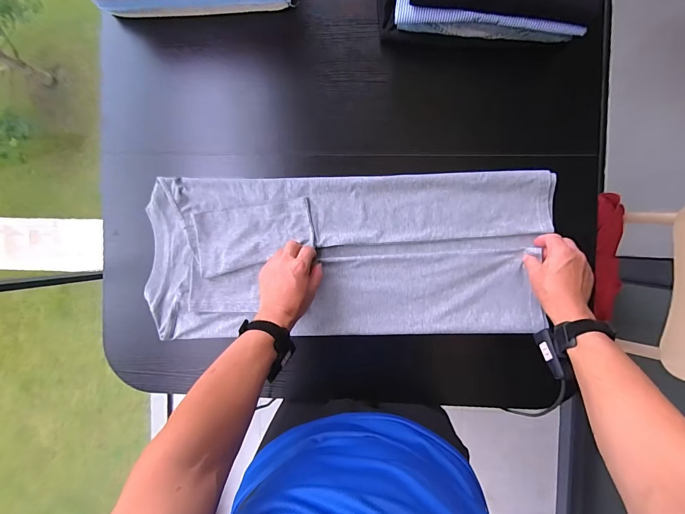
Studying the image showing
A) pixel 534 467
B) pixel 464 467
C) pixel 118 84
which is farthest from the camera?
pixel 534 467

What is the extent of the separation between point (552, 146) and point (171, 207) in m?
0.728

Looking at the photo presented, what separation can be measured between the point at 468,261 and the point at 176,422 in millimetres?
499

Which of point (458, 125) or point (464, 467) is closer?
point (464, 467)

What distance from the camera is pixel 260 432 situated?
2.026 ft

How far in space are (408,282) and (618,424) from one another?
0.338 m

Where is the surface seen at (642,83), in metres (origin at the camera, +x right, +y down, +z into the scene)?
(1.354, -0.785, 1.562)

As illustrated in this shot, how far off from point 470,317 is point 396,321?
13.2cm

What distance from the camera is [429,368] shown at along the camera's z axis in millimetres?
739

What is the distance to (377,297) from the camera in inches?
24.67

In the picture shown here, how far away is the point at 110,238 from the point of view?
0.662 meters

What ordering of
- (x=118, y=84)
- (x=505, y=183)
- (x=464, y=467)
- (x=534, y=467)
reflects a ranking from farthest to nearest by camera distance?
1. (x=534, y=467)
2. (x=118, y=84)
3. (x=505, y=183)
4. (x=464, y=467)

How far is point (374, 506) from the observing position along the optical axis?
29.9cm

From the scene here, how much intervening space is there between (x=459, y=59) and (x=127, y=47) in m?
0.656

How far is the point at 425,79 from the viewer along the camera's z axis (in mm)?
726

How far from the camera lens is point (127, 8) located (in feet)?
2.099

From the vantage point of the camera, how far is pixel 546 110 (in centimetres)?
65.9

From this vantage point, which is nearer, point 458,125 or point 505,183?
point 505,183

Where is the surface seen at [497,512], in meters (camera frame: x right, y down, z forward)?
(0.638, 1.048, 1.419)

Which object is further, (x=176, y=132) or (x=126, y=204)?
(x=176, y=132)

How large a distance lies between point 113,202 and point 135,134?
0.158 m

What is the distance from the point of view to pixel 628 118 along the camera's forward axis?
1.659 metres

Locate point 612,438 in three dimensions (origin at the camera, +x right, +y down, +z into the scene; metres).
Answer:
(0.280, 0.188, 0.358)
